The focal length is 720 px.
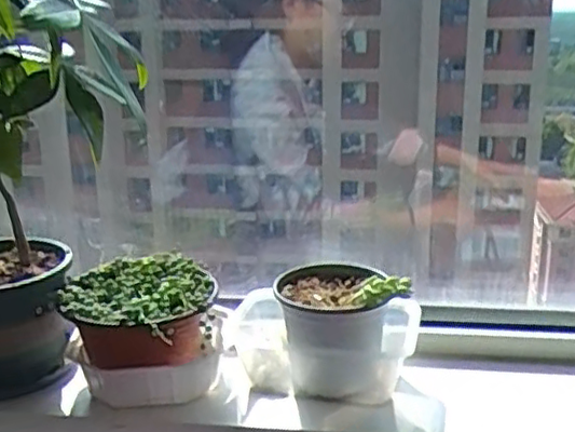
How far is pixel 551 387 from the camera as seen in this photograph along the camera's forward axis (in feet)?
2.206

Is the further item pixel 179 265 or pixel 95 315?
pixel 179 265

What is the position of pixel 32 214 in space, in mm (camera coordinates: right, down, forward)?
(-254, -2, 725)

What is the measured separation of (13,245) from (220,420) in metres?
0.272

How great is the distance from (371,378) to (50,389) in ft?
0.940

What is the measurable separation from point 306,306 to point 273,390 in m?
0.092

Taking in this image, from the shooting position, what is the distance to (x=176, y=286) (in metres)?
0.650

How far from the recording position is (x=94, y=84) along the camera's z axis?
0.626 metres

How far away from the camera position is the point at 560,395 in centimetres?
66.7

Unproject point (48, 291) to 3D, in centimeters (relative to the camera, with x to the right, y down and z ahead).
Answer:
(-21.0, 6.6, 63.6)

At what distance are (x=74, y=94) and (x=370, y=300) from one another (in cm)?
29.7

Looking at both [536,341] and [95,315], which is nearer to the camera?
[95,315]

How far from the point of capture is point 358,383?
0.623m

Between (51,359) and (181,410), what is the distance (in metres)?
0.136

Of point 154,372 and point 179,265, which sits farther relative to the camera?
point 179,265

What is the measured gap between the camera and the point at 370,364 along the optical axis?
618mm

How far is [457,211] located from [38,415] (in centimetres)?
122.1

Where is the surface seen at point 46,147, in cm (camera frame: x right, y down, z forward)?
(-22.1, -6.3, 66.7)

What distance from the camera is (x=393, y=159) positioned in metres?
1.572

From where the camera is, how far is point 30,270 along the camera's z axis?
66.8 centimetres

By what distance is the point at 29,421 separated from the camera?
620 millimetres
